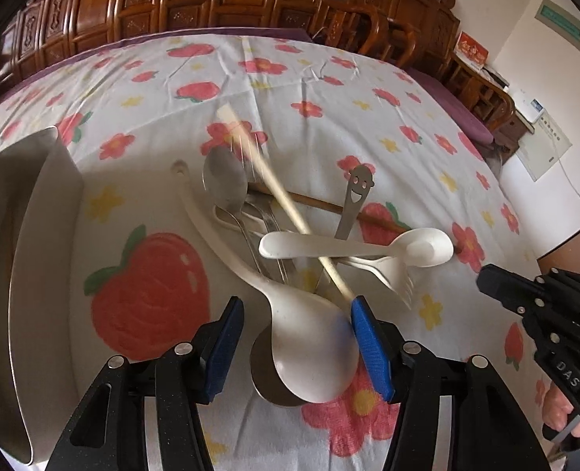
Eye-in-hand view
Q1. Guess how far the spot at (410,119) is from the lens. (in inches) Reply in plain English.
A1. From where the picture was taken, the spot at (410,119) is about 11.7 in away.

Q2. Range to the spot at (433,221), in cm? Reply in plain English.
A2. Along the camera's viewing axis, the spot at (433,221) is 19.8 cm out.

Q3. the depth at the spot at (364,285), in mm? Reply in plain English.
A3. The distance between the lens and the spot at (364,285) is 150 mm.

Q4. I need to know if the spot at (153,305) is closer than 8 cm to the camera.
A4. No

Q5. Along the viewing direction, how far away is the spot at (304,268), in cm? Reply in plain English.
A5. The range from the camera to the spot at (304,268) is 14.8 cm.

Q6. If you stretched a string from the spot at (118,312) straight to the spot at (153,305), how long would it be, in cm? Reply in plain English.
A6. Going straight from the spot at (118,312) to the spot at (153,305) covers 2.4 cm.

